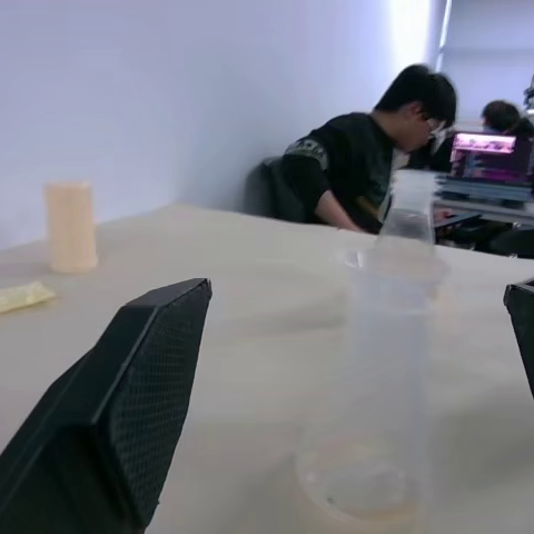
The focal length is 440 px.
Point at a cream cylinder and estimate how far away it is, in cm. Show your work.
Location: (68, 199)
Edge pixels: (67, 182), (74, 272)
Size in pixels = √((74 - 67)² + (272 - 182)²) = 90 px
Physical size ≈ 10.3 cm
Distance = focal length × physical size / size in pixels = 440 × 10.3 / 90 = 50.4 cm
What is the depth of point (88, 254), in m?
0.518
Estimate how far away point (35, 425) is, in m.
0.056
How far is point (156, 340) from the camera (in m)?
0.070
